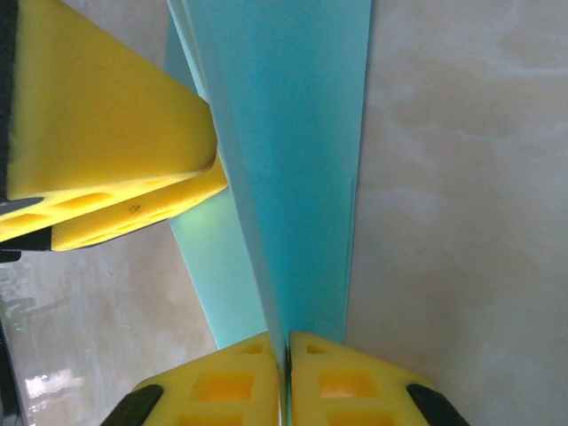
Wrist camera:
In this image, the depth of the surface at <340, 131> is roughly 91 mm.
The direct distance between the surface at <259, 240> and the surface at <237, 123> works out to 41 mm.
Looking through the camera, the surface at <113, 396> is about 173 mm away.
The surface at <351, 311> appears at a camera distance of 88 mm.
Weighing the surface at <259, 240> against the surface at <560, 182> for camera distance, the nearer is the surface at <560, 182>.
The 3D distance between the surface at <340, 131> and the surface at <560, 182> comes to 48 mm.
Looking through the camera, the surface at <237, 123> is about 117 mm away.
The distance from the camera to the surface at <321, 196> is 94 mm.
